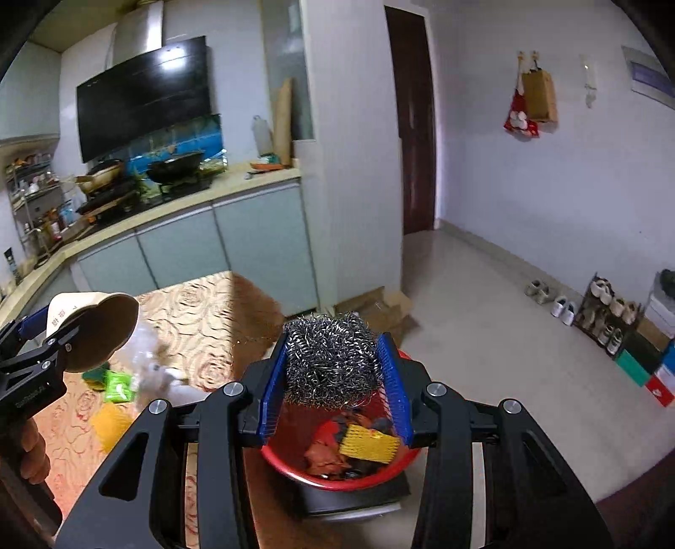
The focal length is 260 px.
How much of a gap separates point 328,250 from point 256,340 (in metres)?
0.56

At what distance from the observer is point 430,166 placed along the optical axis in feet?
6.48

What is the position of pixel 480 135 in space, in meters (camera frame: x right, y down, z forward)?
(1.066, -1.038, 1.480)

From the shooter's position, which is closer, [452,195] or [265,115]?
[265,115]

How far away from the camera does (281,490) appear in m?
0.27

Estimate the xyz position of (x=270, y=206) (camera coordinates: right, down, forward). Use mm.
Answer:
(-272, -297, 1045)

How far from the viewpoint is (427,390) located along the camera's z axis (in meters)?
0.07

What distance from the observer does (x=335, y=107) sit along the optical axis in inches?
27.76

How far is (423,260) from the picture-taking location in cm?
182.1

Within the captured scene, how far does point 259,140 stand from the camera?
130.7cm

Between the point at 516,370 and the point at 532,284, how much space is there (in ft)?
2.21

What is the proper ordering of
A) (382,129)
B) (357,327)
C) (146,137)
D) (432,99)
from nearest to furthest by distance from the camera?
(357,327)
(382,129)
(146,137)
(432,99)

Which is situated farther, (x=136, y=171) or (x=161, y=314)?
(x=136, y=171)

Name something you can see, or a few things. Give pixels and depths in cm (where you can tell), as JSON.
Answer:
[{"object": "steel scourer", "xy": [331, 359], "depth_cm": 10.5}, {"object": "red basket", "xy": [338, 477]}]

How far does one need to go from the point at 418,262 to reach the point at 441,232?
2.031 ft

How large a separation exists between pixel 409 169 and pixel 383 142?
1243mm

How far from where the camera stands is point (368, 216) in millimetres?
948

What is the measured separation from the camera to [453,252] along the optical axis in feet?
6.15
